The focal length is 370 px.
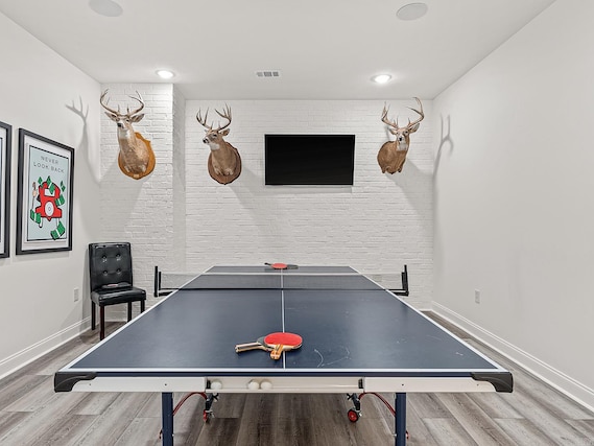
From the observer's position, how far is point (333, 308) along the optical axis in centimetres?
199

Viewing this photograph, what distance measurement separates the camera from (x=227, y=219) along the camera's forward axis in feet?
16.2

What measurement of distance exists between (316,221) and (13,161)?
3.34 metres

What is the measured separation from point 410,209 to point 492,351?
2.11 m

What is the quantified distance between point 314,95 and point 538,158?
107 inches

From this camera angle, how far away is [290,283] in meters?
2.80

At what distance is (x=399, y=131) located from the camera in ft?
14.7

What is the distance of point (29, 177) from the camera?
313 cm

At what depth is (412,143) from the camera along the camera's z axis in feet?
16.8

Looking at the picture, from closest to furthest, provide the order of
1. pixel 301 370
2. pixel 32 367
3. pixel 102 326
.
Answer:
pixel 301 370 < pixel 32 367 < pixel 102 326

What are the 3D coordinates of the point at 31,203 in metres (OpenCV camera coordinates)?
(-2.31, -0.17, 3.17)

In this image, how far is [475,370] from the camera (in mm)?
1197

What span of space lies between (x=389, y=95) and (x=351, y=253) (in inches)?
83.4

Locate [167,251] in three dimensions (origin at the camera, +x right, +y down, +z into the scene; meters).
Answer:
(-1.54, 0.33, 4.39)

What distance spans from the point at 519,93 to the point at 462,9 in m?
0.88

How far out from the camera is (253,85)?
446cm

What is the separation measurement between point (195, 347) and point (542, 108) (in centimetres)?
309

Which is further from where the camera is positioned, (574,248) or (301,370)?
(574,248)

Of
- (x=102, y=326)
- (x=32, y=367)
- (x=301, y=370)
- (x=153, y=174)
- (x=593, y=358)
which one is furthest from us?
(x=153, y=174)

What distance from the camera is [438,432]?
85.0 inches

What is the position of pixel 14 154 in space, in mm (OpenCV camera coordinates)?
(-2313, -563, 2966)

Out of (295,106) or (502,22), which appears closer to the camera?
(502,22)

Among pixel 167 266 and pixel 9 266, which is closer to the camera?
pixel 9 266
